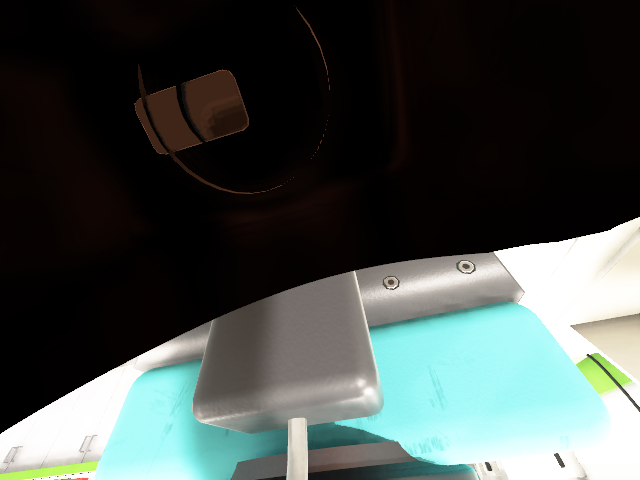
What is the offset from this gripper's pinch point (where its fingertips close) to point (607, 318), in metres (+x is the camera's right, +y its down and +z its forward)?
(0.209, 0.088, 0.016)

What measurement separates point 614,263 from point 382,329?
14.8 cm

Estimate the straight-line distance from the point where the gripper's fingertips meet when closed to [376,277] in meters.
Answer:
0.097

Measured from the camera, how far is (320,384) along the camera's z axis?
37mm

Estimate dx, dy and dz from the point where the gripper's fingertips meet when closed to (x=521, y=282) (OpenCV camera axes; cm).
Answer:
(15.9, 6.5, 2.9)

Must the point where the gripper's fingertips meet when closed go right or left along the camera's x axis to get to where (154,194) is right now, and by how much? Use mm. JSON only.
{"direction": "left", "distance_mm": 36}

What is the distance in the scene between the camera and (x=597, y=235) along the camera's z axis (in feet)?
0.388

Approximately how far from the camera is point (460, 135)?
0.103 ft

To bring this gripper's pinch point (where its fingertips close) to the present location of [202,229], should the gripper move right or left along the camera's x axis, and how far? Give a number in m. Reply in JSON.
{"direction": "left", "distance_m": 0.022}

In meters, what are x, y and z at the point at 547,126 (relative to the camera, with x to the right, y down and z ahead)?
(0.018, -0.009, 0.019)

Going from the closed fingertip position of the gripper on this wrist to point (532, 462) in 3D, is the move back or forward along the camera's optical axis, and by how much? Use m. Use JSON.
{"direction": "forward", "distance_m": 0.212}

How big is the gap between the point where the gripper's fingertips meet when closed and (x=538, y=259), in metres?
0.158

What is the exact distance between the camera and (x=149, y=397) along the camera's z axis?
0.210 ft

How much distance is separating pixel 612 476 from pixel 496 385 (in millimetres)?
1083

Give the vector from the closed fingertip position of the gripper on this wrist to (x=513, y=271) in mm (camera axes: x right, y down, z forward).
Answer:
(158, 58, 35)

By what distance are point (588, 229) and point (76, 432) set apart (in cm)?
325.5

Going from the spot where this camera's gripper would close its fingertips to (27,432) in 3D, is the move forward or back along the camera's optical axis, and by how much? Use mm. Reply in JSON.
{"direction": "forward", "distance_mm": 1965}

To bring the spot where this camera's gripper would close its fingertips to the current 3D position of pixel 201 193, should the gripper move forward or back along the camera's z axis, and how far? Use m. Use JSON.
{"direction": "back", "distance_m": 0.094}

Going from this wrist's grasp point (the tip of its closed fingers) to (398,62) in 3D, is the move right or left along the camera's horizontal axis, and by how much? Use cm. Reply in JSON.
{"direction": "right", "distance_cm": 2.0}

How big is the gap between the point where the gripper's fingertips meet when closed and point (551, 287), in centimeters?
16.7
